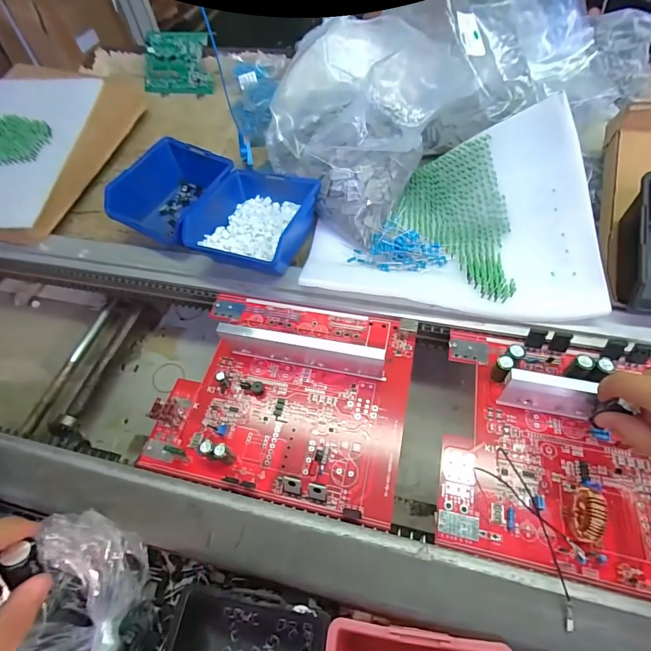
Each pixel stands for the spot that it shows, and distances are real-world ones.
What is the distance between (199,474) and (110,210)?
0.34m

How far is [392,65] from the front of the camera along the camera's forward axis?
37.4cm

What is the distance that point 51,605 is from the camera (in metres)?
0.31

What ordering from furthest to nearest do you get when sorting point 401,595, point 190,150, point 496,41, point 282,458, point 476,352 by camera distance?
point 190,150, point 496,41, point 476,352, point 282,458, point 401,595

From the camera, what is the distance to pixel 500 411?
1.132 feet

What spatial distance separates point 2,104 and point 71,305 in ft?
0.98

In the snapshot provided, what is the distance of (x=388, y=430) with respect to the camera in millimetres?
343

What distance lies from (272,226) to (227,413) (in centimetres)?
22.1

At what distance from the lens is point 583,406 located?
0.33 m

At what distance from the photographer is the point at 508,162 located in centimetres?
40.6

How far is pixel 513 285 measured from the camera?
0.39 metres

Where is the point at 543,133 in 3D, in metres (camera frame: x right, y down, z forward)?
(0.213, -0.187, 0.375)

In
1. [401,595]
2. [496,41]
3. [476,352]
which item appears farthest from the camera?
[496,41]

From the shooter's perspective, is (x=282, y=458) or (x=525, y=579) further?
(x=282, y=458)

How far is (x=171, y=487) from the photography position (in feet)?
1.05

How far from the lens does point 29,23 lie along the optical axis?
1666mm

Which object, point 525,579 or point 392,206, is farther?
point 392,206

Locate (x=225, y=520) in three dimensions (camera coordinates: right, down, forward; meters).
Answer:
(-0.079, 0.153, 0.303)

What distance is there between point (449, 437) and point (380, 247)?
21.4cm

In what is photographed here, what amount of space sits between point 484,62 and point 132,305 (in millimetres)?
531

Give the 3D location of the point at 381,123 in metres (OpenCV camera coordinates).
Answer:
(0.059, -0.212, 0.404)

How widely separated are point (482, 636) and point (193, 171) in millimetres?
565

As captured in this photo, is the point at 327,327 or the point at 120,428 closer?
the point at 327,327
